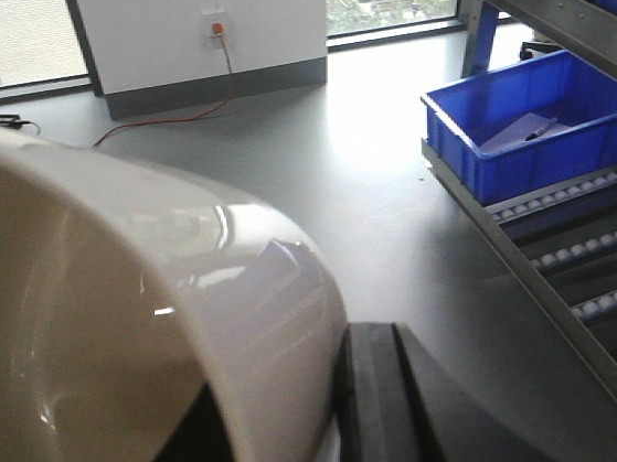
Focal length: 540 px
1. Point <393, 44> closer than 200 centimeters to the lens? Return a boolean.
False
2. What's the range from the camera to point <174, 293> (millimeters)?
75 millimeters.
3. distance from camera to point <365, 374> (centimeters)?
That's 9.8 centimeters.
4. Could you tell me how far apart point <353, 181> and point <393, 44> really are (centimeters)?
Around 106.2 centimeters.
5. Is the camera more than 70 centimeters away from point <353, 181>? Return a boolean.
True
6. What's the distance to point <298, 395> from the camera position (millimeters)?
90 millimeters or so.
